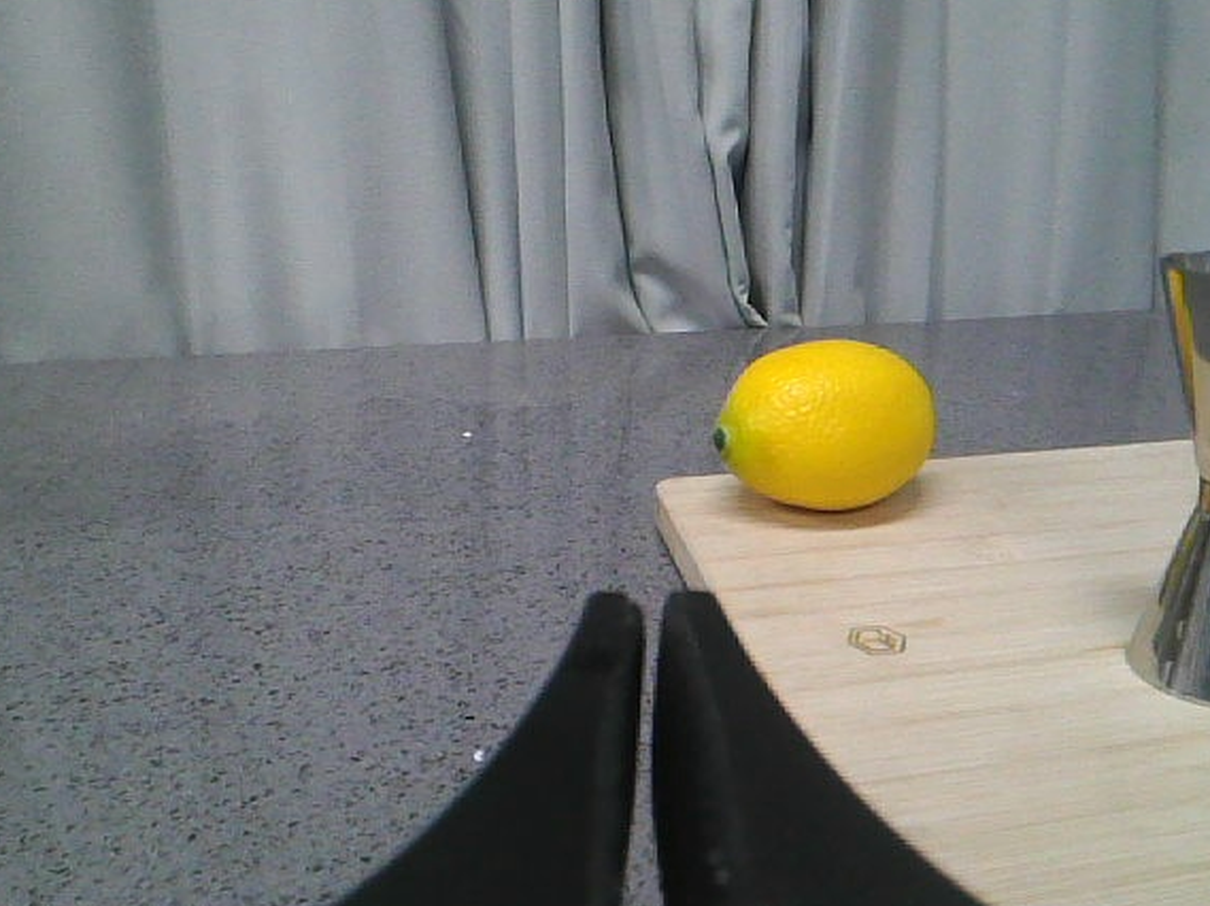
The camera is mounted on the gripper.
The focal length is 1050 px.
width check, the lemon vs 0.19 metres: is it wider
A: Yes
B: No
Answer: B
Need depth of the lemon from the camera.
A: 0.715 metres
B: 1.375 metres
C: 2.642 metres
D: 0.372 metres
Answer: D
